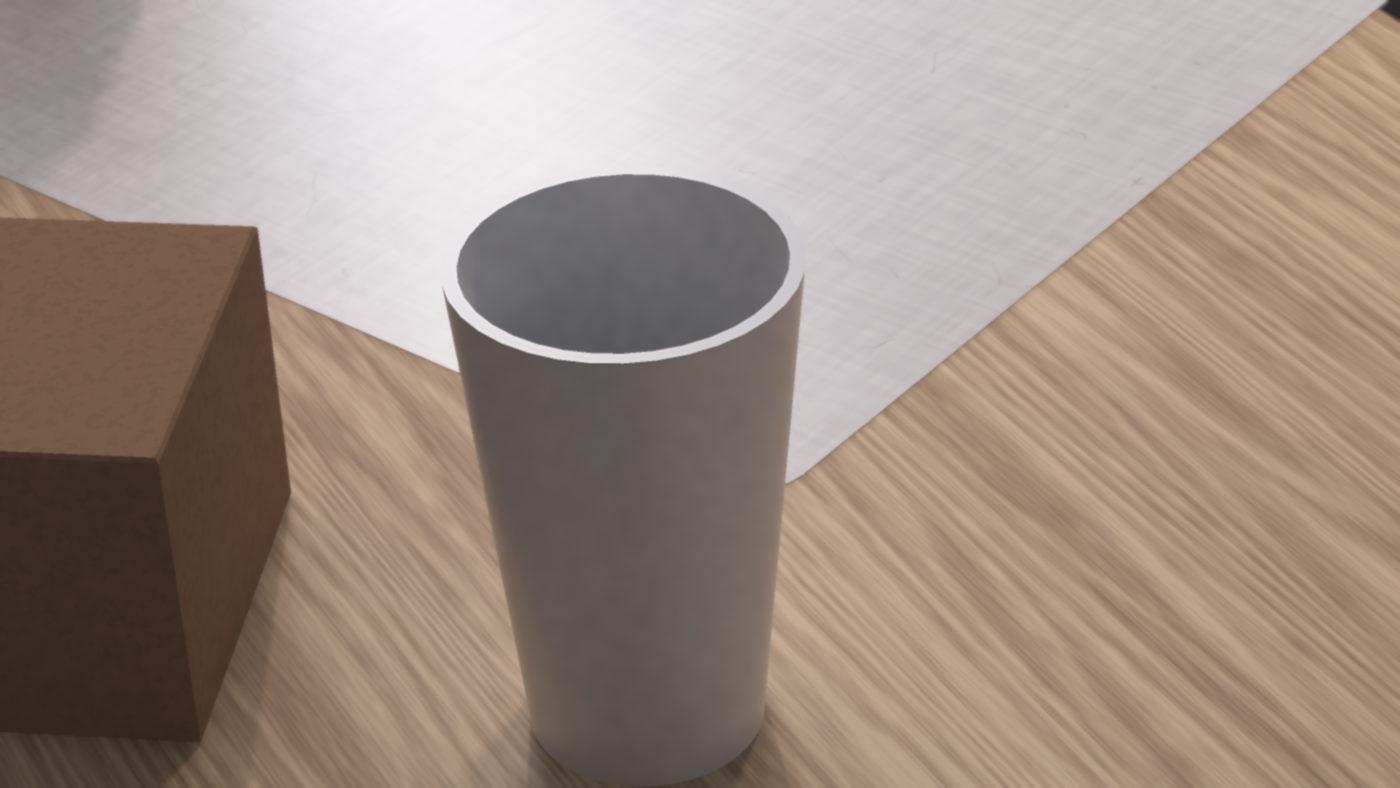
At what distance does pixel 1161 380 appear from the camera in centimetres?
79.1

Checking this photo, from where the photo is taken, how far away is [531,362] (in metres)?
0.615

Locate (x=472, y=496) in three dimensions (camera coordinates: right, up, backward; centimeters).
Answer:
(-5.1, -2.3, -76.3)

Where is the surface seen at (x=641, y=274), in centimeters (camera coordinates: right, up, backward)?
(-1.2, 2.4, -67.4)

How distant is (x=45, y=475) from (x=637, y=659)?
0.119 meters

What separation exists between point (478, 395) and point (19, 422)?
97mm

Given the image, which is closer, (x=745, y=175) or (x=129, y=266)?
(x=129, y=266)

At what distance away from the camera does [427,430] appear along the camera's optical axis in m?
0.784

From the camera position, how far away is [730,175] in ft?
2.860

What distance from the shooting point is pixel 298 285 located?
32.91 inches

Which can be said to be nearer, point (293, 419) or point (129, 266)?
point (129, 266)

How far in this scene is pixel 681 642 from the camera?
0.657 m

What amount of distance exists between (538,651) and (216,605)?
0.250ft

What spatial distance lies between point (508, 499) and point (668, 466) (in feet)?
0.118

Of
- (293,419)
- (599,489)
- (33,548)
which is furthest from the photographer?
(293,419)

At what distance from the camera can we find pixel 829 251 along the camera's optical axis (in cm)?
84.1

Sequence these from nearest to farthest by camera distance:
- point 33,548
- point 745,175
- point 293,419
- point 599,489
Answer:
point 599,489 < point 33,548 < point 293,419 < point 745,175

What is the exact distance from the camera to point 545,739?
0.687 metres

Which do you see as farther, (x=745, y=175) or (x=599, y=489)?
(x=745, y=175)

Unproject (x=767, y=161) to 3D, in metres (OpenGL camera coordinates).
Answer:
(0.017, 0.060, -0.877)

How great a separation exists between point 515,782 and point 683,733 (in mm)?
37

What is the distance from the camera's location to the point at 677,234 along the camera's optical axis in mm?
668

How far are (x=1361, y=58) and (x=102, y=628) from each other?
0.398m
